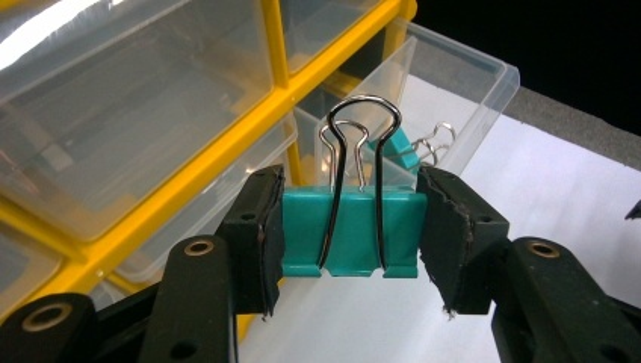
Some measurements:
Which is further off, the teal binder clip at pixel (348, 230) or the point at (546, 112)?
the point at (546, 112)
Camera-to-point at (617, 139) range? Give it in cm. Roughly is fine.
~113 centimeters
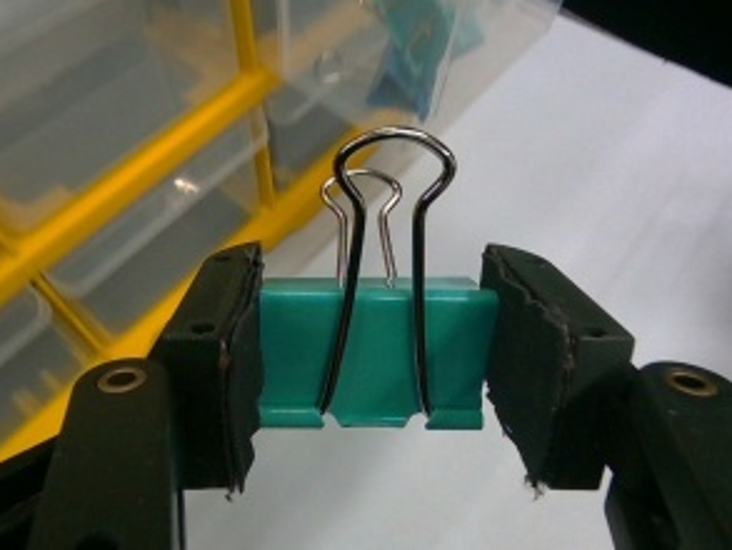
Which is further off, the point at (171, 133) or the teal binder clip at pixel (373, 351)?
the point at (171, 133)
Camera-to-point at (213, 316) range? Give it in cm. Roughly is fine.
~8 centimeters
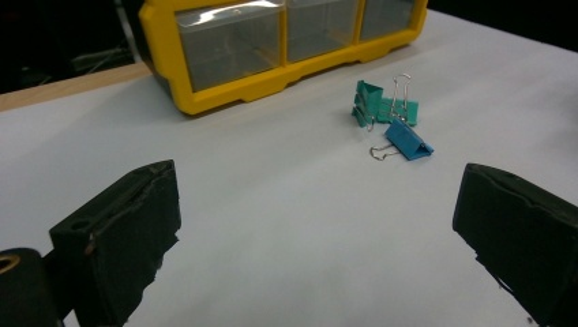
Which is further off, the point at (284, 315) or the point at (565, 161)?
the point at (565, 161)
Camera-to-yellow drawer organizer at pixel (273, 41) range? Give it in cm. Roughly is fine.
~34 centimeters
